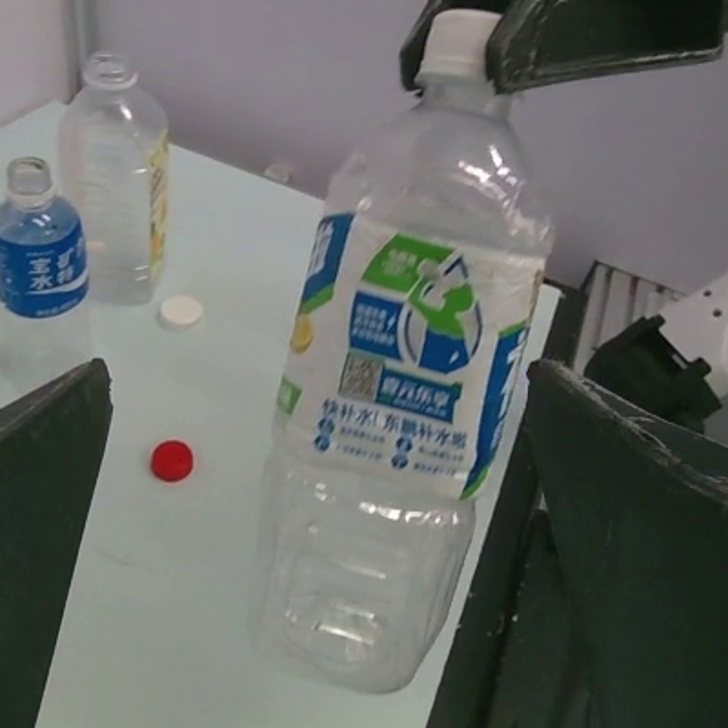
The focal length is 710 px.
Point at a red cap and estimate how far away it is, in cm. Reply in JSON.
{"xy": [170, 463], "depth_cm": 54.5}
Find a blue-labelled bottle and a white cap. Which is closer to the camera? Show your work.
Blue-labelled bottle: at (37, 235), depth ≈ 48.2 cm
White cap: at (457, 37), depth ≈ 19.2 cm
Compare the depths: 19.2 < 48.2
Closer: white cap
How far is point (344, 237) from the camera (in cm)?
18.2
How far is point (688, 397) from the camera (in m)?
0.49
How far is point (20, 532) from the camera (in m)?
0.11
